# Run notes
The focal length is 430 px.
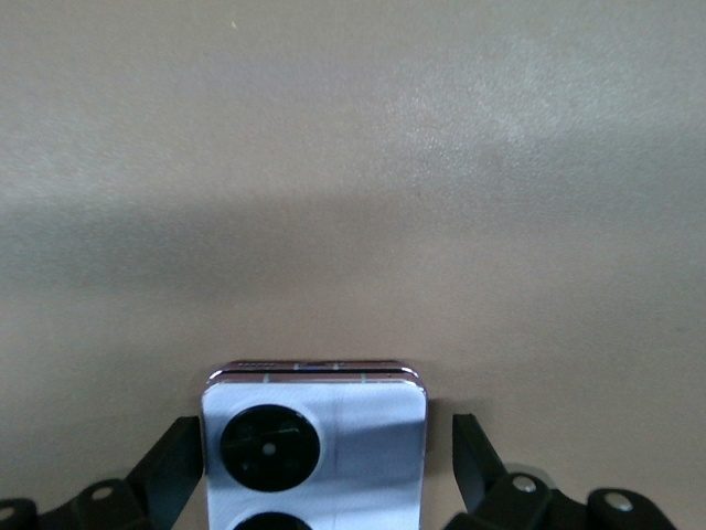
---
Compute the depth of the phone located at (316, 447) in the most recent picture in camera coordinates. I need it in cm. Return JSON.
{"answer_cm": 13.7}
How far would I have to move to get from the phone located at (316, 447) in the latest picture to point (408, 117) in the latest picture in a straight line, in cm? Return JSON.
{"answer_cm": 11.0}
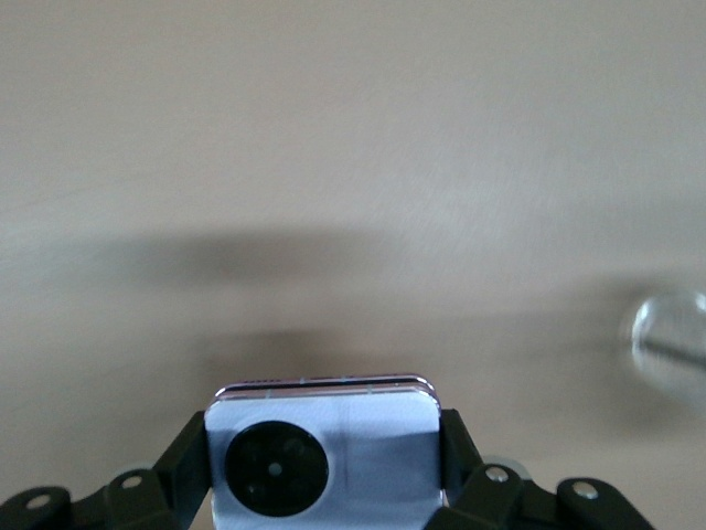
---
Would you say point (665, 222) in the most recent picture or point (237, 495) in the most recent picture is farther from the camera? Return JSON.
{"answer": "point (665, 222) in the most recent picture"}
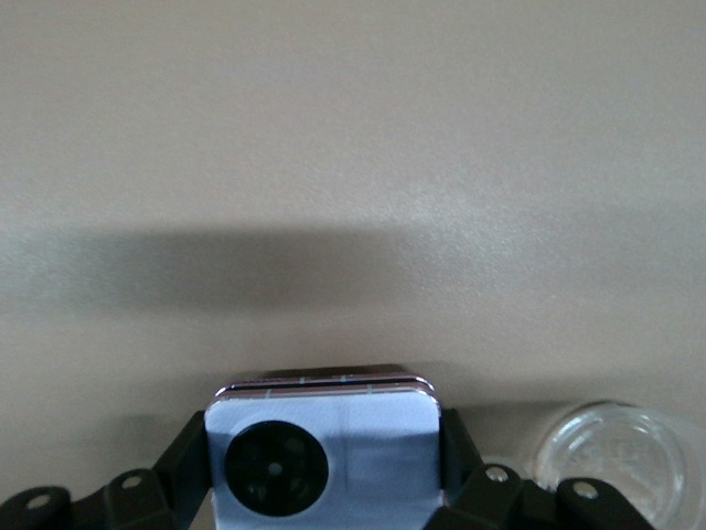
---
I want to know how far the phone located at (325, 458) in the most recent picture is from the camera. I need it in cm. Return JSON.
{"answer_cm": 13.0}
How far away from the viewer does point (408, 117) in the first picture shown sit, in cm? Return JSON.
{"answer_cm": 13.7}
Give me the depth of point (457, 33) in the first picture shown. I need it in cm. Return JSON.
{"answer_cm": 13.3}
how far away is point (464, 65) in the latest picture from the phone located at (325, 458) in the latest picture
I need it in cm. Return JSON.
{"answer_cm": 13.7}
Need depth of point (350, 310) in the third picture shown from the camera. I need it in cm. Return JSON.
{"answer_cm": 14.8}
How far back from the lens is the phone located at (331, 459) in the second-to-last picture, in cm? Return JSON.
{"answer_cm": 13.5}
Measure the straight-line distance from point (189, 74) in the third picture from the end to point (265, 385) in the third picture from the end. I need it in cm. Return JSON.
{"answer_cm": 10.0}
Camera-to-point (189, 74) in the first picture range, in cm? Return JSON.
{"answer_cm": 13.2}
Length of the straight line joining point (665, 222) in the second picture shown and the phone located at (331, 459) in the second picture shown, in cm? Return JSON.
{"answer_cm": 23.2}
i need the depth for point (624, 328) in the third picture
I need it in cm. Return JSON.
{"answer_cm": 14.9}
